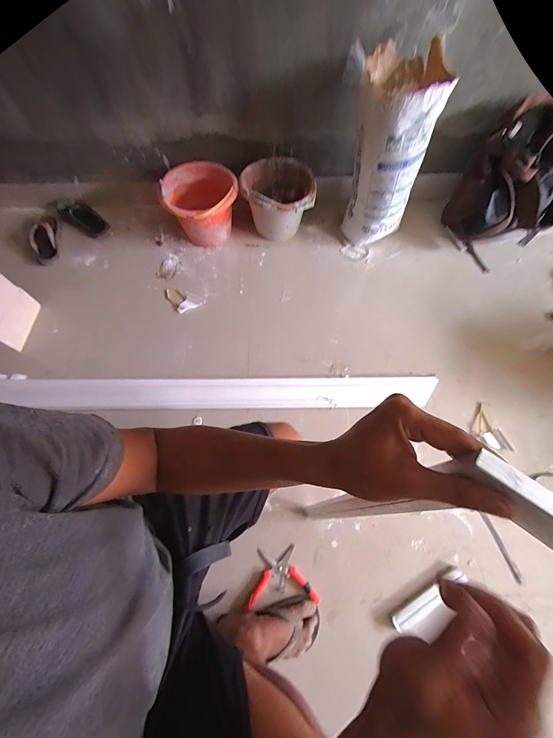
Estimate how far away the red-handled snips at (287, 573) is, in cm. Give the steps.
Endpoints: (247, 601), (320, 601)
Actual size ≈ 18.0 cm
Size in pixels = 320 - 247 = 73 px
Focal length ≈ 270 px
Depth = focal length × actual size / size in pixels = 270 × 18.0 / 73 = 66.6 cm
